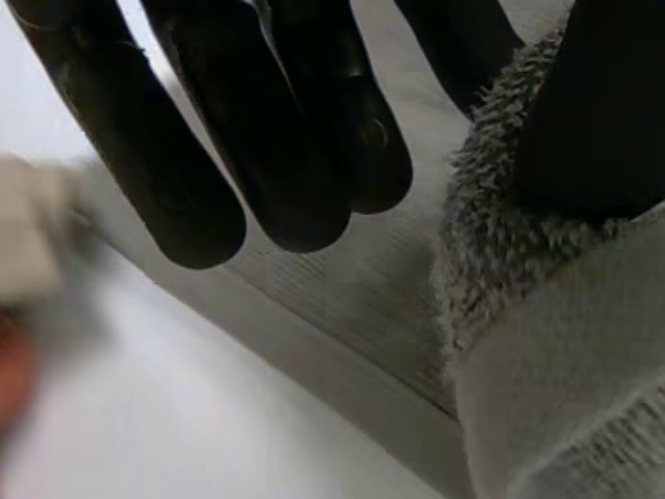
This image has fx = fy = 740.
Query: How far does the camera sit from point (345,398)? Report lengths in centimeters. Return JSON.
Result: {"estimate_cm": 23.4}
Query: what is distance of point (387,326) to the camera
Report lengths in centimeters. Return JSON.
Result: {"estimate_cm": 24.0}
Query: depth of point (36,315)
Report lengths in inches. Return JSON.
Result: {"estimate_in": 12.0}
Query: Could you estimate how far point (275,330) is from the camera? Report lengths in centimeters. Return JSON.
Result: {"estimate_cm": 25.6}
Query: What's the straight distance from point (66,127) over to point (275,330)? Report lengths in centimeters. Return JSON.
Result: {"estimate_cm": 22.6}
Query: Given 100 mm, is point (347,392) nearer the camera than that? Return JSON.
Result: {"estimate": false}
